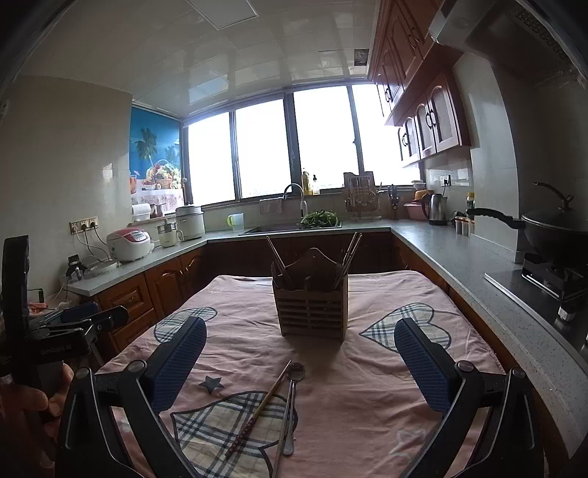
Input: How far off is pixel (157, 138) from whoever took this picture?
Output: Pixel (157, 138) sits 1.86m from the camera.
Input: Which is at a greater distance from the camera, pixel (251, 180) or pixel (273, 326)?
Output: Looking at pixel (251, 180) and pixel (273, 326), the one further back is pixel (251, 180).
Input: How far is pixel (326, 63) from where the picture was taken?
Output: Pixel (326, 63) has a depth from the camera of 1.51m.
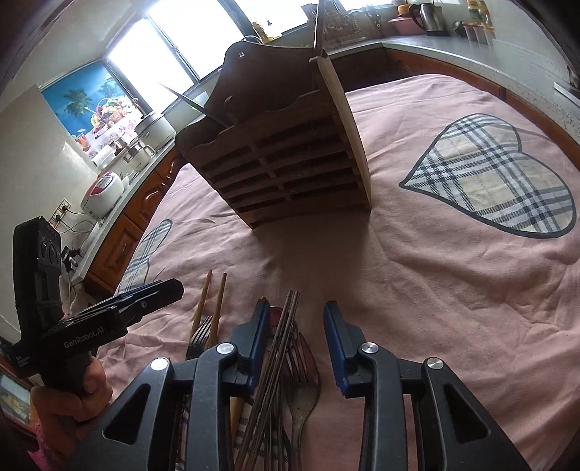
Input: How far off is pixel (385, 336) from whoever took this picture?
Output: Pixel (385, 336) sits 0.13m from the camera.
Input: Which is at a greater distance from the camera, pixel (223, 329) or pixel (283, 144)?
Output: Looking at pixel (223, 329) and pixel (283, 144), the one further back is pixel (223, 329).
Input: How far is pixel (152, 280) from where the picture was taken?
Output: Pixel (152, 280) has a depth from the camera of 0.30m.
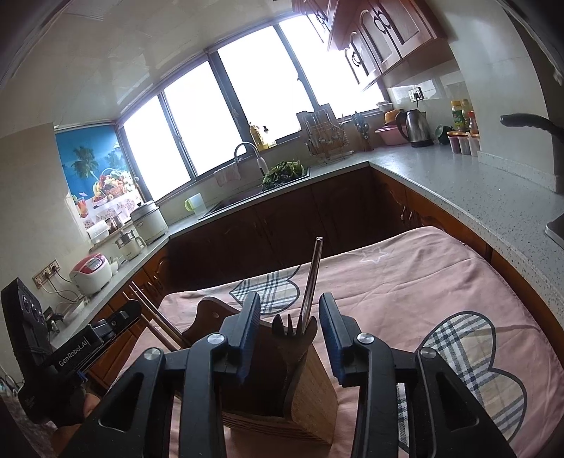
Input: How far off is pixel (183, 258) from whoever took this picture?
Output: Pixel (183, 258) sits 1.50m from the camera.
Input: Which is at a greater distance from the camera, pixel (187, 118) or pixel (245, 196)?
Output: Looking at pixel (187, 118) and pixel (245, 196), the one further back is pixel (187, 118).
Input: How far is pixel (327, 175) from where the picture was taken?
Output: Pixel (327, 175) has a depth from the camera of 1.14m.
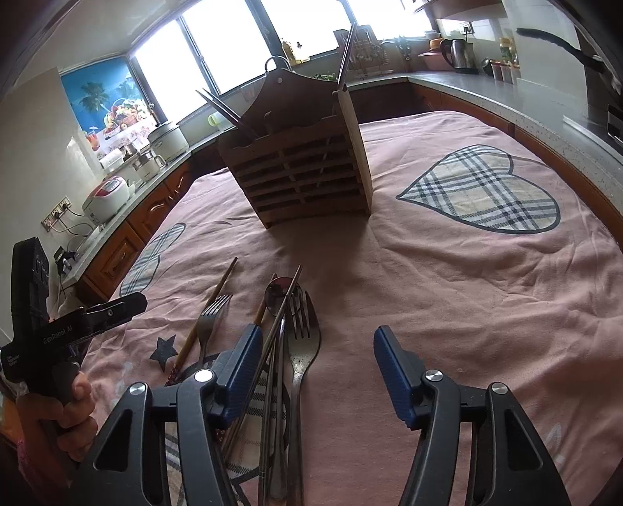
Input: How far off is pixel (241, 462) from whoever took this picture?
Output: Pixel (241, 462) sits 0.12m from the camera.
Input: Which is at a greater distance from the camera, pixel (319, 210) or pixel (287, 426)?
Output: Looking at pixel (319, 210) and pixel (287, 426), the one further back is pixel (319, 210).
Input: How far is pixel (433, 141) from where the picture was taken?
Output: Pixel (433, 141) has a depth from the camera of 0.34m.
